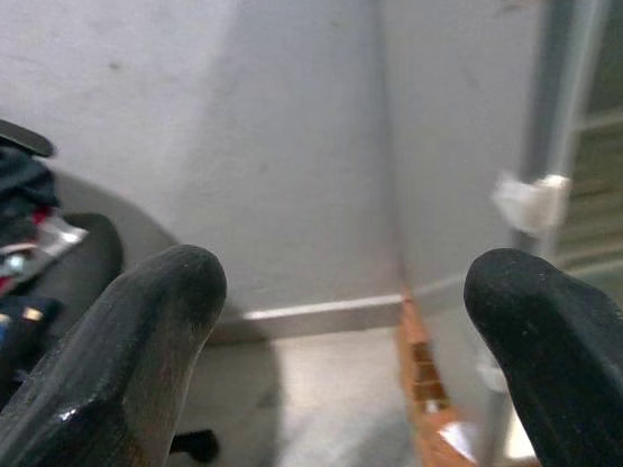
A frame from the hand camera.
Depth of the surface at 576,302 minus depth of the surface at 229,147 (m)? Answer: -0.724 metres.
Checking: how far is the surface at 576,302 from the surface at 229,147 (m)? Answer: 0.763 metres.
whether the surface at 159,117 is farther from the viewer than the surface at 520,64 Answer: Yes.
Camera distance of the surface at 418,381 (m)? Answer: 0.822 metres.
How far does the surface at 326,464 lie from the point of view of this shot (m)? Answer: 0.839 metres.
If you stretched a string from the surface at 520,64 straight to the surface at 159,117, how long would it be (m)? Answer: 0.625 metres.
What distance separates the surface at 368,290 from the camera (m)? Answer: 0.973 metres.
